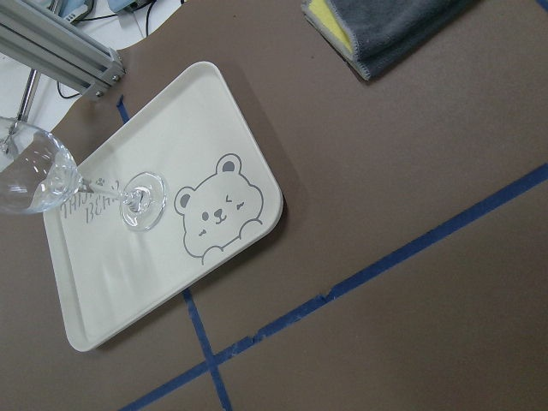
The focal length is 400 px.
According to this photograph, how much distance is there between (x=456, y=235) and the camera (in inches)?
11.60

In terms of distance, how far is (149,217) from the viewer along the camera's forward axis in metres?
0.441

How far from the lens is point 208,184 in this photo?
0.413m

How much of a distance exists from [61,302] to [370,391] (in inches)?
14.49

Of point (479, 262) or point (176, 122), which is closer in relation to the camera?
point (479, 262)

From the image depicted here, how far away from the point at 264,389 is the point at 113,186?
0.975 ft

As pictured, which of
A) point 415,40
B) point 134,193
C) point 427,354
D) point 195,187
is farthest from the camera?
point 134,193

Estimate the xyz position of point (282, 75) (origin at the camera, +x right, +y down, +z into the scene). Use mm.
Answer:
(7, -130, 400)

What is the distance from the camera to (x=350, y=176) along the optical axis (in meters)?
0.344

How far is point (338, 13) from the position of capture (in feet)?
1.203

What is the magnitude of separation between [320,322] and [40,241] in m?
0.413

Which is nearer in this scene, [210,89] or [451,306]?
[451,306]

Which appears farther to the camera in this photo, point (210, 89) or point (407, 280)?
point (210, 89)

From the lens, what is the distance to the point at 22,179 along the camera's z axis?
31.3 cm

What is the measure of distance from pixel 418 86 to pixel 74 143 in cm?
44.5

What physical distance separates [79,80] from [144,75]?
0.081 metres

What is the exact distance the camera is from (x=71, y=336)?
0.450 m

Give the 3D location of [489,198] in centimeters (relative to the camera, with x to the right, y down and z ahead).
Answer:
(15.7, -0.4, 28.9)

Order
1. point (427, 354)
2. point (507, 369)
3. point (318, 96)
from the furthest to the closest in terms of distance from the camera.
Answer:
point (318, 96), point (427, 354), point (507, 369)

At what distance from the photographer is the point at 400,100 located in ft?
1.103

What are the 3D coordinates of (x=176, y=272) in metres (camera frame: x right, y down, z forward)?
(-0.102, 0.071, 0.409)

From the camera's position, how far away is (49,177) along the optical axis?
1.067 feet

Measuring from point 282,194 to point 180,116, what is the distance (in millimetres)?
169
